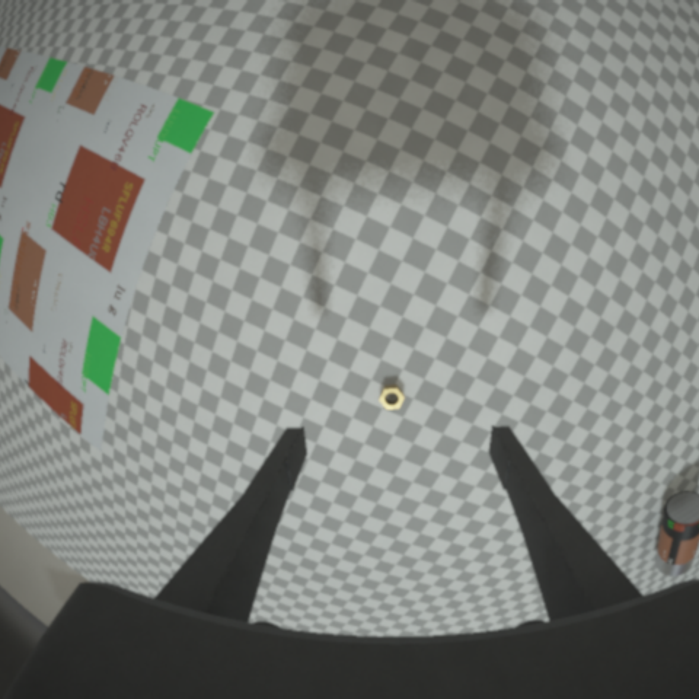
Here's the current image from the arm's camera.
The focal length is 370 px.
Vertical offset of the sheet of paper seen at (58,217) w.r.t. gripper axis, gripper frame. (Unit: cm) up by 9.5
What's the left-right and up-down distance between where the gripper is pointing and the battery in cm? right by 18.4, down by 9.8
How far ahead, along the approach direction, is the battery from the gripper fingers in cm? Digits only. 2.0
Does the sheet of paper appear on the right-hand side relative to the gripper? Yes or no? no
